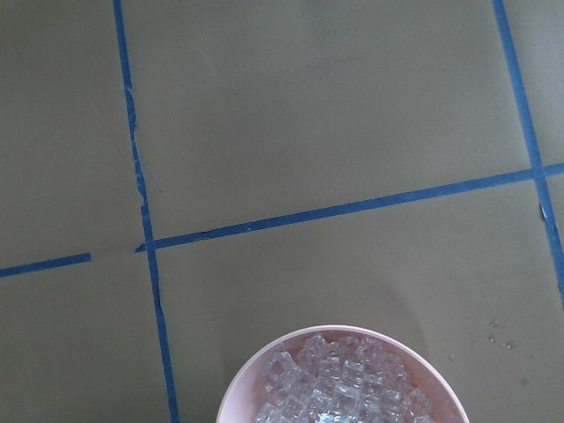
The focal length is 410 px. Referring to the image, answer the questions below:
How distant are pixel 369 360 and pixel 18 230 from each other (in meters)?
0.421

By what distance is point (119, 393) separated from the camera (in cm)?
44.8

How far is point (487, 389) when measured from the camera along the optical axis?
1.276 ft

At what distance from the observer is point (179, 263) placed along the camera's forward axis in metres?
0.446

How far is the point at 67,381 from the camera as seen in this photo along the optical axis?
1.504 ft

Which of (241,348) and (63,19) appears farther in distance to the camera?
(63,19)

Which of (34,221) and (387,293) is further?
(34,221)

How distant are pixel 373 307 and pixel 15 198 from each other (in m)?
0.430

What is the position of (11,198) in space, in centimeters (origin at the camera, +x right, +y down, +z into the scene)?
(-32.3, -1.4, 48.4)

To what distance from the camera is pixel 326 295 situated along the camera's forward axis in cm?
41.9

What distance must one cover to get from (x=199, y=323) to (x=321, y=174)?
20.6 centimetres

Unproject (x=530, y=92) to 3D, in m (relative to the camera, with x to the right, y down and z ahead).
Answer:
(0.242, -0.116, 0.399)

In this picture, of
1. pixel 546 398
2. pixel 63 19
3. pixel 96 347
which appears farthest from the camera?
pixel 63 19

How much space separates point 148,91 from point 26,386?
0.367 m

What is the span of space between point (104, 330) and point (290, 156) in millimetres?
283

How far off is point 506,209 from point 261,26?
317mm

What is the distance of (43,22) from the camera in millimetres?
492

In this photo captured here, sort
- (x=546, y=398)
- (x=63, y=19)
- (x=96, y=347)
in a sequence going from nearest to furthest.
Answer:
1. (x=546, y=398)
2. (x=96, y=347)
3. (x=63, y=19)

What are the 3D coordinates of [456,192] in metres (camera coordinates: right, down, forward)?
(0.172, -0.018, 0.404)

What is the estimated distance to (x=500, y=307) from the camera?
0.392 metres

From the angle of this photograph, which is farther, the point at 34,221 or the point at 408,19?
the point at 34,221

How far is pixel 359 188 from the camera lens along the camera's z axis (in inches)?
16.52

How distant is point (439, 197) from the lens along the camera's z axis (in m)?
0.407
